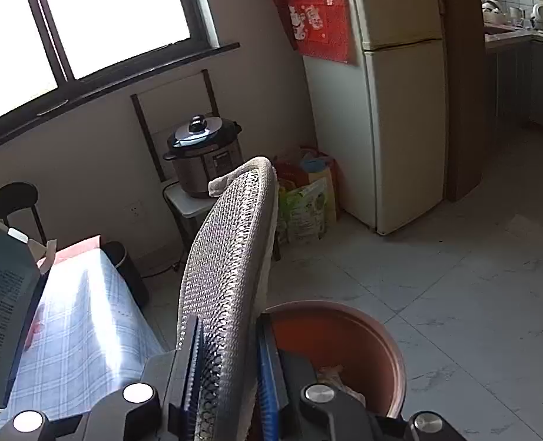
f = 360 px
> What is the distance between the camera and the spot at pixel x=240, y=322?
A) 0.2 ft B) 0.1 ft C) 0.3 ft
C
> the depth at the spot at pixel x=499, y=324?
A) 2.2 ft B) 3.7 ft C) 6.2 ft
B
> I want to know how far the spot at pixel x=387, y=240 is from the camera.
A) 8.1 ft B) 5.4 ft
B
